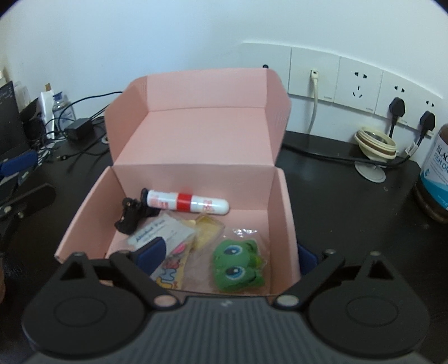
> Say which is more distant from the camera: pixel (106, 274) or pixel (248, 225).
pixel (248, 225)
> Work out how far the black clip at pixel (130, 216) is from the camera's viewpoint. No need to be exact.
about 19 cm
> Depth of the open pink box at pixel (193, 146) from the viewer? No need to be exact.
about 21 cm
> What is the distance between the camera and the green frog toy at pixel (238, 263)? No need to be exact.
about 16 cm
